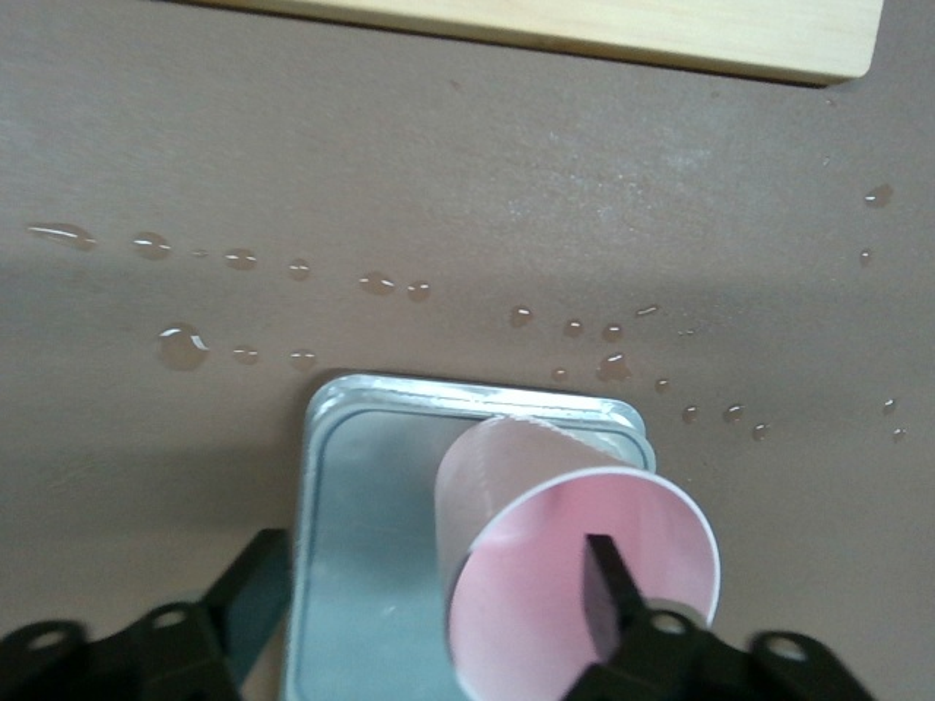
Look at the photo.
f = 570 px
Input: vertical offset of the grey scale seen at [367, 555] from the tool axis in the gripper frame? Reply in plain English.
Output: In the gripper frame, the vertical correction needed to align with the grey scale seen at [367, 555] is 2.1 centimetres down.
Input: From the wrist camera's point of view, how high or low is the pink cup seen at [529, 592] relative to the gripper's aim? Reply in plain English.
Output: In the end effector frame, the vertical misalignment between the approach axis and the pink cup seen at [529, 592] is 2.5 centimetres down.
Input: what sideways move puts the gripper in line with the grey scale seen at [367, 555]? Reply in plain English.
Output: The sideways correction needed to align the end effector with the grey scale seen at [367, 555] is 3.1 centimetres left.
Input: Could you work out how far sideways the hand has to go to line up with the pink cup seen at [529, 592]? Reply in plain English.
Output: The lateral shift required before the jaws line up with the pink cup seen at [529, 592] is 3.1 centimetres right.
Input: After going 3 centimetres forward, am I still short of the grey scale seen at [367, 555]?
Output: yes
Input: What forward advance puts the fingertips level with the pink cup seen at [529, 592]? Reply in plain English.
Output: The gripper's remaining advance to be level with the pink cup seen at [529, 592] is 3.5 centimetres.
